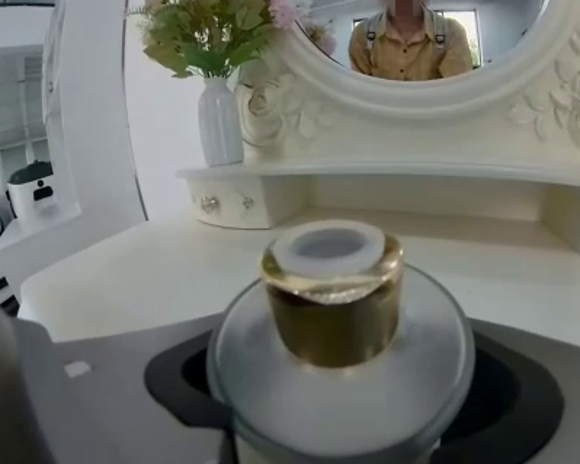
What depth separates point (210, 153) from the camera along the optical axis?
0.308 m

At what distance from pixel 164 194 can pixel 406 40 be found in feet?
3.524

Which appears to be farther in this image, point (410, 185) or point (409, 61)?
point (409, 61)

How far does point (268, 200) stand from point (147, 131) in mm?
676

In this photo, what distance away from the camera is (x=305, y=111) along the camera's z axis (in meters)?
0.311

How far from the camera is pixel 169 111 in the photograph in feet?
1.816

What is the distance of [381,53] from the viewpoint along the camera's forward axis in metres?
0.653

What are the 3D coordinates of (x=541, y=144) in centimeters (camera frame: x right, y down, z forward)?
(31.1, -10.4, 14.8)

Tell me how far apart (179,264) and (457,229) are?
34.2 cm

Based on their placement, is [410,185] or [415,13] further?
[415,13]

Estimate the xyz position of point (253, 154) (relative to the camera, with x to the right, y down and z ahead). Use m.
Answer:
(-0.070, -0.139, 0.392)

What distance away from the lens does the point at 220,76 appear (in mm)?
271

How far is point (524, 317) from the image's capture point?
3.87 inches

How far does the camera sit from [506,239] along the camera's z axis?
0.576 ft

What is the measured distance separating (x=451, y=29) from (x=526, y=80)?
0.732m

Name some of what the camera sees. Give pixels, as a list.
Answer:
- small container (336, 325)

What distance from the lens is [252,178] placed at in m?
0.273
